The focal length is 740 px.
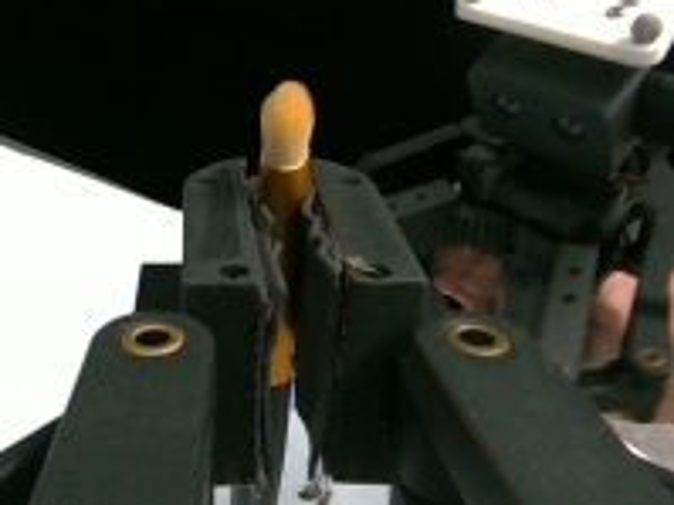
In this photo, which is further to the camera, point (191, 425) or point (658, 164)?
point (658, 164)

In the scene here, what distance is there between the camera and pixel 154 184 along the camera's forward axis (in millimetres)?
1335

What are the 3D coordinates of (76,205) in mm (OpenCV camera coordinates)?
(-183, -33, 496)

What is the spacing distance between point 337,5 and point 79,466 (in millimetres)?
1127

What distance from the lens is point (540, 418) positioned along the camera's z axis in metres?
0.068

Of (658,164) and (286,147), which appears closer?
(286,147)

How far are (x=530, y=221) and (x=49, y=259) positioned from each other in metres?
0.313

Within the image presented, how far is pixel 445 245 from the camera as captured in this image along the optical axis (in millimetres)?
244

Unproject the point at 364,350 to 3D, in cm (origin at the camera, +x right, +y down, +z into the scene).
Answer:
(0.3, 1.1, 8.2)

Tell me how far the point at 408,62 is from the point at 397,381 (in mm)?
1094

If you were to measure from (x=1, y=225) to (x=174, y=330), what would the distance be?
427 mm

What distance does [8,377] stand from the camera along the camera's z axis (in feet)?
1.152

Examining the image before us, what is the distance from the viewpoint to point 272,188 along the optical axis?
9.9 cm

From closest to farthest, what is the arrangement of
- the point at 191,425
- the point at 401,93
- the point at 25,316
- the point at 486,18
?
the point at 191,425
the point at 486,18
the point at 25,316
the point at 401,93

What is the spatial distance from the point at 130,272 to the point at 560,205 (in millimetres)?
299

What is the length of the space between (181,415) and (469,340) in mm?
32

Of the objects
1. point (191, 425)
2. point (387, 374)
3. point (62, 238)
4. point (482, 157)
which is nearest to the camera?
point (191, 425)

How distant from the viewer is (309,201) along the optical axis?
9.9 centimetres

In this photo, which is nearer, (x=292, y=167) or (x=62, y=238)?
(x=292, y=167)

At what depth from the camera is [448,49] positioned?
3.628ft

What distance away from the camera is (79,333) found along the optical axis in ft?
1.292

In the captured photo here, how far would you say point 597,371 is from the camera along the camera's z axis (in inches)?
7.86

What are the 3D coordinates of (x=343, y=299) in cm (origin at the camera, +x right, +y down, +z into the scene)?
(0.0, 0.5, 8.1)
